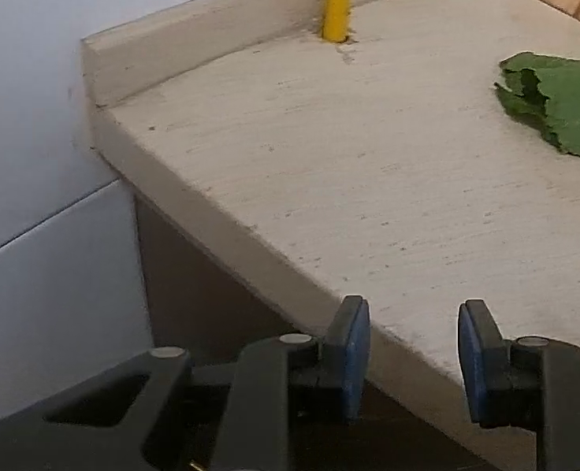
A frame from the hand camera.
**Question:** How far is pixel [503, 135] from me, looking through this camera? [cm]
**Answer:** 36.4 cm.

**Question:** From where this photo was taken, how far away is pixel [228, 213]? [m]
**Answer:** 0.295 m.

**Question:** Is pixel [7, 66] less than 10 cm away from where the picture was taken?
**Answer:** Nope.

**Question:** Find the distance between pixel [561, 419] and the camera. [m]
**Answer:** 0.071 m.

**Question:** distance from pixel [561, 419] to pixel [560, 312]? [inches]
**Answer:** 8.5 in.

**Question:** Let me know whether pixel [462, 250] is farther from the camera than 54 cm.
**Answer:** Nope.

